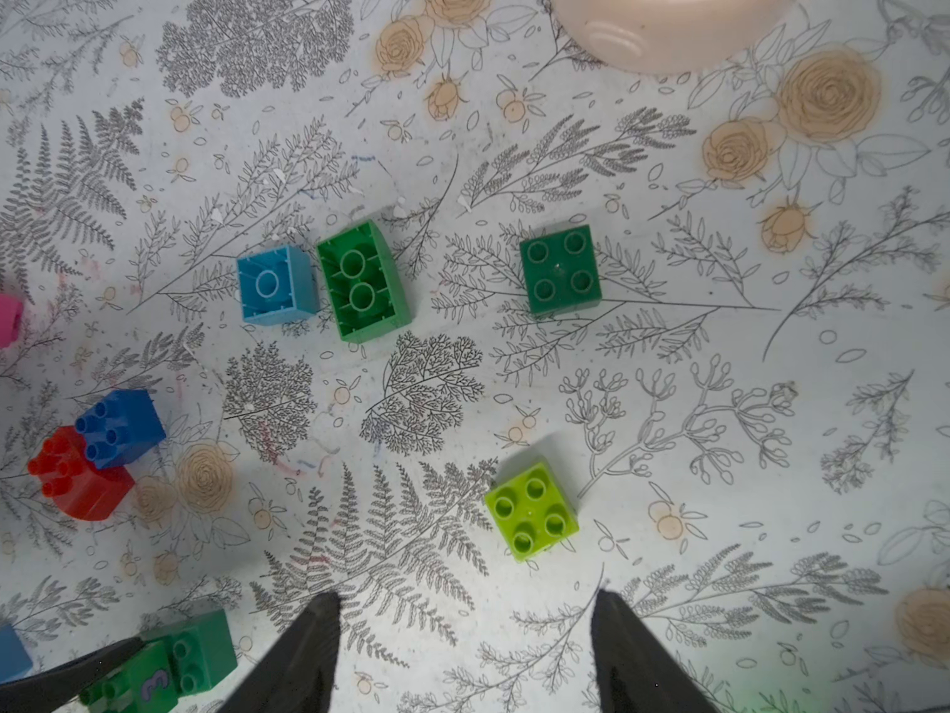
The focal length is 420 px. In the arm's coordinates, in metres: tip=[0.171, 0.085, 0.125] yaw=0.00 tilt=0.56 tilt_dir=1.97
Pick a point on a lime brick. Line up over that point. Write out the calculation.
Lime brick: pixel (531, 512)
Where the gripper would land: (517, 509)
Offset right in the image ≈ 0.006 m
Offset up in the image ≈ -0.001 m
Image right, in the arm's axes = (cos(yaw), sin(yaw)) = (cos(0.00), sin(0.00)) = (1.000, 0.000)
Image up, in the arm's axes = (-sin(yaw), cos(yaw)) = (0.000, 1.000)
Move = offset right × image right + offset up × image up = 0.006 × (1.000, 0.000) + (-0.001) × (0.000, 1.000) = (0.006, -0.001) m
Target = tip + move = (0.171, 0.085) + (0.006, -0.001) = (0.177, 0.084) m
Distance to move = √(0.006² + (-0.001)²) = 0.006 m
Lined up already (within 0.02 m)? 0.006 < 0.02, so yes
